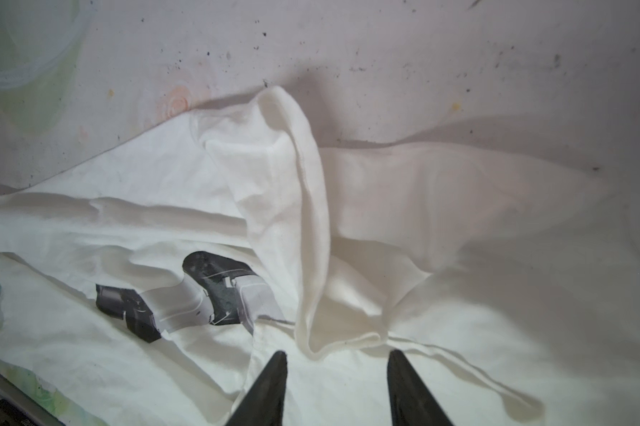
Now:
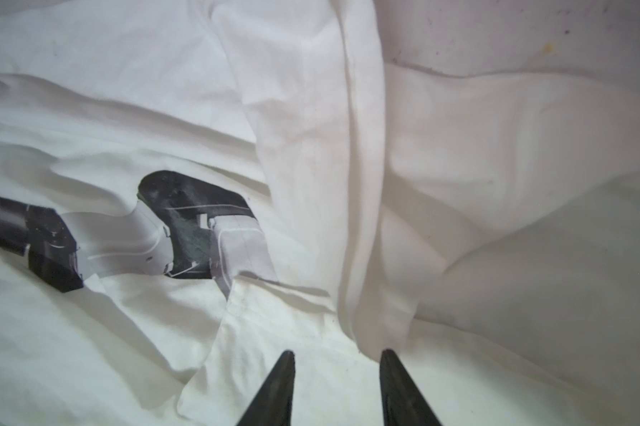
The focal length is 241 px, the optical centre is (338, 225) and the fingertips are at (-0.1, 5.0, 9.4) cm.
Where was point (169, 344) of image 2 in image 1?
[219, 375]
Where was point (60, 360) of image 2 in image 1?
[155, 391]
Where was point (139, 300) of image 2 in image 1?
[195, 346]
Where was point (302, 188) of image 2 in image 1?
[281, 258]
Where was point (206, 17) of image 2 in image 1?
[202, 147]
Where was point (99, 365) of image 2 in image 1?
[177, 393]
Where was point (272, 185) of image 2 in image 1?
[261, 258]
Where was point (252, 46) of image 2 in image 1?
[234, 160]
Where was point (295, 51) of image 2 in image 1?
[263, 156]
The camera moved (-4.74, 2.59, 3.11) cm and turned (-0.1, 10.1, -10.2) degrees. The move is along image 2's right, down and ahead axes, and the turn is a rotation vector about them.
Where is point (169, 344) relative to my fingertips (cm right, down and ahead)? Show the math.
In image 1: (219, 375)
Lens distortion: small, but non-square pixels can throw off triangulation
Depth ≈ 14.3 cm
Right of the camera ≈ -10.0 cm
Down from the camera ≈ 6.6 cm
From the fingertips = (right, down, depth) − fingertips = (-10.0, 6.6, 14.3) − (-0.1, 5.0, 9.4) = (-9.9, 1.6, 4.9) cm
Between the fingers? no
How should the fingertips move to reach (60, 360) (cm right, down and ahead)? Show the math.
In image 1: (155, 391)
Lens distortion: small, but non-square pixels can throw off triangulation
Depth ≈ 17.0 cm
Right of the camera ≈ -19.7 cm
Down from the camera ≈ 8.9 cm
From the fingertips = (right, down, depth) − fingertips = (-19.7, 8.9, 17.0) − (-0.1, 5.0, 9.4) = (-19.6, 3.9, 7.6) cm
Between the fingers? no
